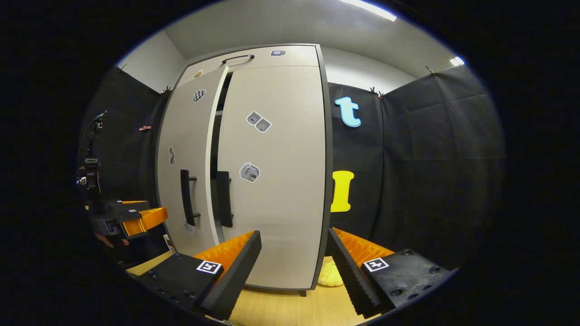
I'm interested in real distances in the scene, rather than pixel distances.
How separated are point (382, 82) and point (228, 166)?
2322 millimetres

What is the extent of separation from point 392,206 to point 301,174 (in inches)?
36.10

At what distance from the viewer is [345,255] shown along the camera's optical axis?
0.269 feet

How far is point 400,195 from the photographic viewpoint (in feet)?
2.48

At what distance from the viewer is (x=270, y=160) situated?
0.965 feet

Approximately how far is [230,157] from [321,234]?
0.29m

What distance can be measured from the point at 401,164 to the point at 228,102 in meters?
1.03

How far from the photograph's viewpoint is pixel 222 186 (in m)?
0.26

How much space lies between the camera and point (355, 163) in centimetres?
93.0

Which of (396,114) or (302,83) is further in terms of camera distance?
(396,114)

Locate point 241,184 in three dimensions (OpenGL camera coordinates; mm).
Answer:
(-104, -42, -290)

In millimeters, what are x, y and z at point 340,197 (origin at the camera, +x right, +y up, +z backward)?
(340, -239, -925)

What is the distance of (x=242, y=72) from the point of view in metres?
0.30

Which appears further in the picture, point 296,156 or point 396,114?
point 396,114

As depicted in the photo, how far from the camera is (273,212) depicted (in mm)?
295

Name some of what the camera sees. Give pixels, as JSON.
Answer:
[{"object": "light wooden worktop", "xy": [290, 308]}, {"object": "pale ceiling", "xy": [281, 22]}]

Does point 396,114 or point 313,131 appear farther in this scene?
point 396,114

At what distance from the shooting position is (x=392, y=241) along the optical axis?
0.72 metres
